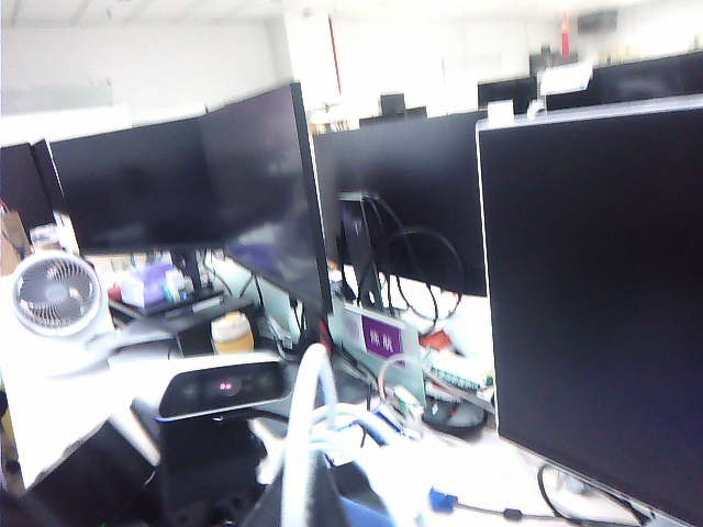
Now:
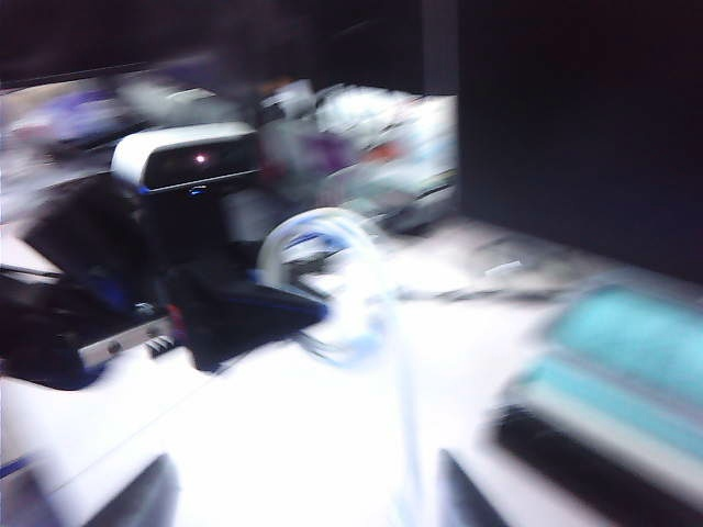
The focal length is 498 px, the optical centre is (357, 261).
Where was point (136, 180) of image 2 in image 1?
moved
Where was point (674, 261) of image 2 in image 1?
out of view
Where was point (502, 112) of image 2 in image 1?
[557, 343]
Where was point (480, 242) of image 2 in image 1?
hidden
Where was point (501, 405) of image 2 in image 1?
out of view
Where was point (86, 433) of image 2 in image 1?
out of view
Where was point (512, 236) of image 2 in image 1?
[573, 466]
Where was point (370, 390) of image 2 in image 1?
out of view
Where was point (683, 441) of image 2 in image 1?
out of view
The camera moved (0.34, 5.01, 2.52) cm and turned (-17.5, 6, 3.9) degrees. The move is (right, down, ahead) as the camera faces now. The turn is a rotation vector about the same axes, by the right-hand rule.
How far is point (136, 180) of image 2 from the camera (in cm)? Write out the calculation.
Match in image 1: it moved, so can't triangulate
Depth by eye ≈ 24.5 cm
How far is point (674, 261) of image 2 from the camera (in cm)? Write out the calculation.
Match in image 1: out of view, so can't triangulate
Depth by eye ≈ 38.8 cm
